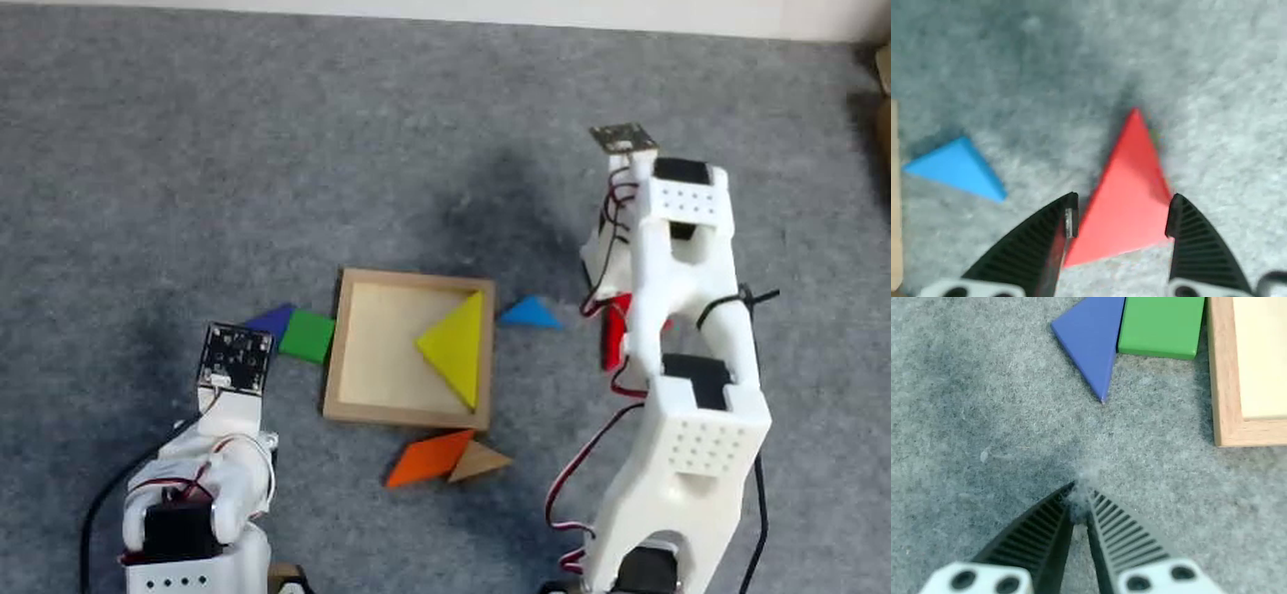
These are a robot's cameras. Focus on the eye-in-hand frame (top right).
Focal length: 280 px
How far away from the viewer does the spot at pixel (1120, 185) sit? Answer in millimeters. About 127 mm.
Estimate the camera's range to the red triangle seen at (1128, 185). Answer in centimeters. About 12.7 cm.
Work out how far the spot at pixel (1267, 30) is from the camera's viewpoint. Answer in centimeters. About 10.5 cm.
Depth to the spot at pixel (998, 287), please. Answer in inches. About 2.9 in.
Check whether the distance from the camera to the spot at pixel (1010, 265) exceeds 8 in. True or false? False.
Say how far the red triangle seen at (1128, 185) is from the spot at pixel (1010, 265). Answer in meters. About 0.062 m.
